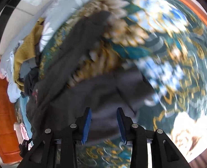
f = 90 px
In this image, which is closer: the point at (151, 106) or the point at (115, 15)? The point at (151, 106).
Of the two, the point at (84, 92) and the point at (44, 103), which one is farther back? The point at (44, 103).
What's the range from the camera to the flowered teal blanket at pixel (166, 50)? 14.2 centimetres.
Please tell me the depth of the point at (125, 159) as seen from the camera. 15.5 centimetres.
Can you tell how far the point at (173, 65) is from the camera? 13.3 centimetres.
